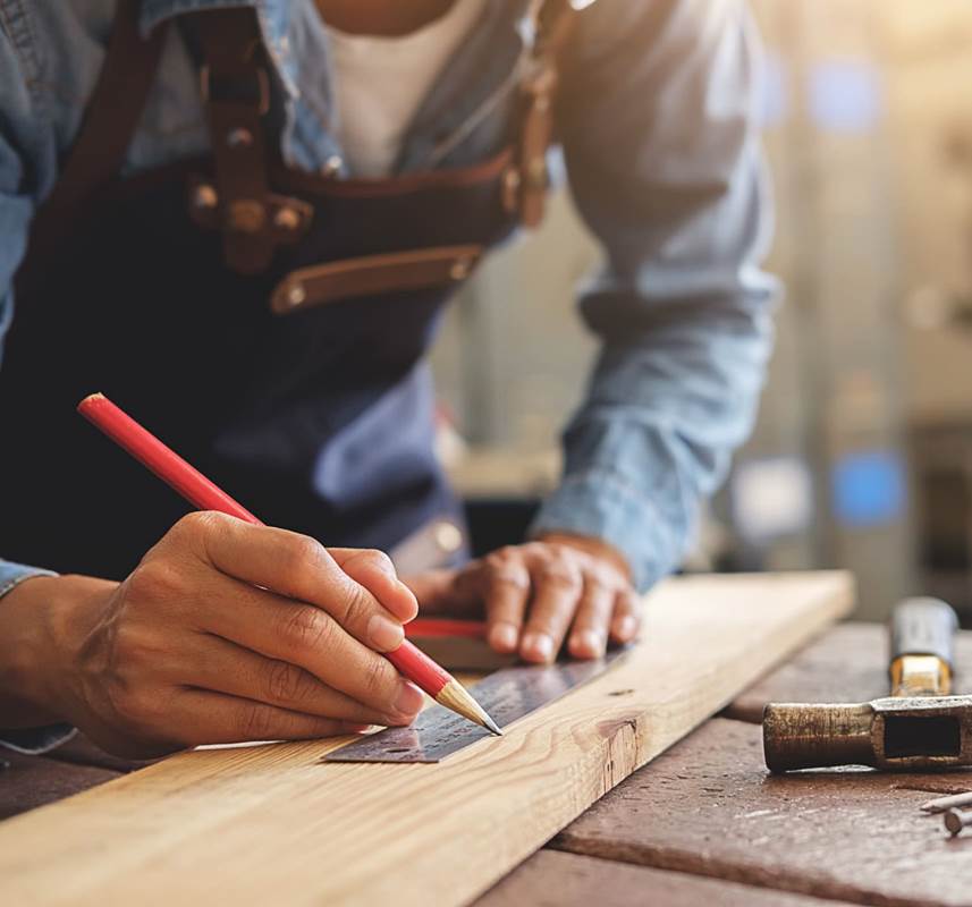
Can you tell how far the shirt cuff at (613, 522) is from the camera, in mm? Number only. 1019
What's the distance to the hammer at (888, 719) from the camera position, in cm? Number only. 71.8
